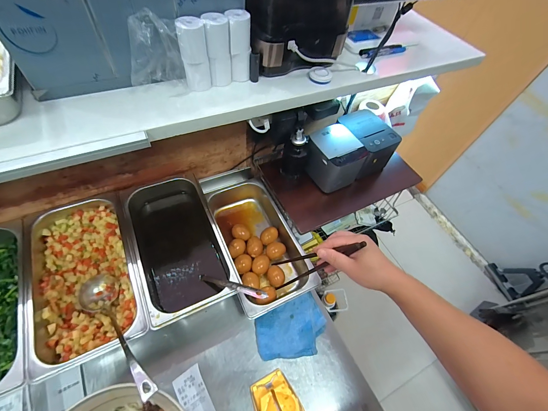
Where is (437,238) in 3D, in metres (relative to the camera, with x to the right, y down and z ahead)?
(1.065, 0.212, 1.719)

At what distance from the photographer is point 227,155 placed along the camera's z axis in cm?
68.3

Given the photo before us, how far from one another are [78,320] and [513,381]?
683 millimetres

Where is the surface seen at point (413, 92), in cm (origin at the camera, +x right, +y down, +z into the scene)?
(41.5, -33.6, 78.6)

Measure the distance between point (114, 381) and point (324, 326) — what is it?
422 mm

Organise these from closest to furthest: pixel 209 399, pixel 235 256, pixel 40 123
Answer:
pixel 40 123 < pixel 209 399 < pixel 235 256

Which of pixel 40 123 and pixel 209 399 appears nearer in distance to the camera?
pixel 40 123

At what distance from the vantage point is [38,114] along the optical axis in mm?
435

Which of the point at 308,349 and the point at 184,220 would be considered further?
the point at 184,220

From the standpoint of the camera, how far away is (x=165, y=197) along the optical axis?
2.110 feet

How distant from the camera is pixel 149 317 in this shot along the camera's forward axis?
467mm

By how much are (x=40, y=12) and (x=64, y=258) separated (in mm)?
440

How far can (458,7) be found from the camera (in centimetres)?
135.6

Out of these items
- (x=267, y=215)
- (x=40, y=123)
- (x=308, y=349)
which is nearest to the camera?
(x=40, y=123)

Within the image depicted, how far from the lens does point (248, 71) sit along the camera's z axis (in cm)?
53.1

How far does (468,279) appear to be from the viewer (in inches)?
63.79

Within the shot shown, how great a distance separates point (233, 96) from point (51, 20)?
28.1 cm

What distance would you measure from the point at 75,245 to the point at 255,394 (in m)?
0.481

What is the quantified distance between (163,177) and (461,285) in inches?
71.45

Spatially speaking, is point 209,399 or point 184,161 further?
point 184,161

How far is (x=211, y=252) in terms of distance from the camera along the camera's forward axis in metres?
0.597

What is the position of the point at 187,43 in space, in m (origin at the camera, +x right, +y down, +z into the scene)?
(-0.141, -0.264, 0.430)

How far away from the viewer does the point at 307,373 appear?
20.77 inches
